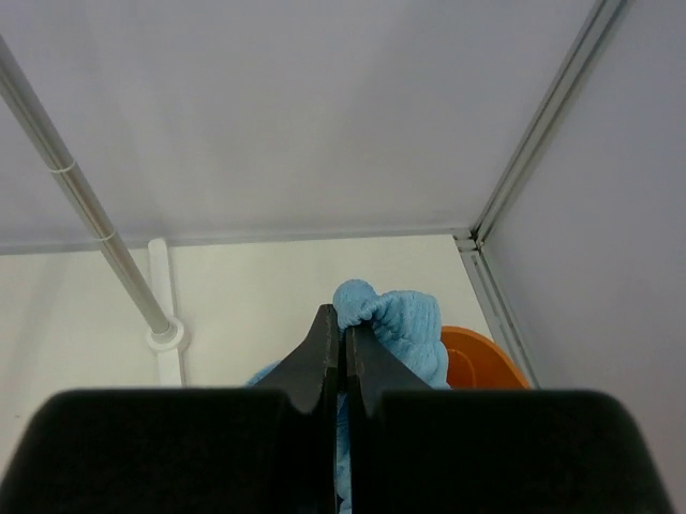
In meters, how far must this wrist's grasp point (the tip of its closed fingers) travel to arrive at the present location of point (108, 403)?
0.12

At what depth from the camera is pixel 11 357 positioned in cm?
58.5

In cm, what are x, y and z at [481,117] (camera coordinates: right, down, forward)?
(20.9, -22.5, 64.9)

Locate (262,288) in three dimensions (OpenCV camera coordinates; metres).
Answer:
(-0.143, 0.045, 0.707)

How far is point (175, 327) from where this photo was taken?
0.61m

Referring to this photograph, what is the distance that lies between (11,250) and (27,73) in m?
0.34

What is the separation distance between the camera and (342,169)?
0.69 m

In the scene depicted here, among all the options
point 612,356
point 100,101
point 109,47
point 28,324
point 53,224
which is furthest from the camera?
point 53,224

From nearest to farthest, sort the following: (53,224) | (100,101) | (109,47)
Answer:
(109,47) → (100,101) → (53,224)

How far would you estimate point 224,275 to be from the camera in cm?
71.3

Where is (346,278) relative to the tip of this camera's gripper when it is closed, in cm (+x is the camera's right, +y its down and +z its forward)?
(0.1, 1.1, 59.1)

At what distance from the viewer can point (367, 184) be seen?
727 mm

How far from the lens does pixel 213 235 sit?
0.76 metres

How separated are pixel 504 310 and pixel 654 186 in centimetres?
34.7

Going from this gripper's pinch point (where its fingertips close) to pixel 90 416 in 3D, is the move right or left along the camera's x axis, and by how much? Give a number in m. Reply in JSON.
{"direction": "left", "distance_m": 0.019}

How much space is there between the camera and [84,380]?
0.58 meters

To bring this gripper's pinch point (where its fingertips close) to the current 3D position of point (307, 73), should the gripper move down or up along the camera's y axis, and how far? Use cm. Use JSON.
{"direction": "up", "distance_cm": 26.5}

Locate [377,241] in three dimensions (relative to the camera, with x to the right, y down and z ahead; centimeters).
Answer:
(5.8, -3.9, 80.3)

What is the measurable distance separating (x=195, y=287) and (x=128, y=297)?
103mm

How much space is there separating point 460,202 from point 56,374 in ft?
2.35

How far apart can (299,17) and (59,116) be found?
0.34m

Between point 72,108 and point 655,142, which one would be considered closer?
point 655,142

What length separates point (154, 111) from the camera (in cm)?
55.5

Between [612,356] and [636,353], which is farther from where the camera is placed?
[612,356]

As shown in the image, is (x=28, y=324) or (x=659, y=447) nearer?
(x=659, y=447)

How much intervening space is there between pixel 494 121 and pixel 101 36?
54.7 centimetres

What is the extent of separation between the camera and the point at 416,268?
0.77 meters
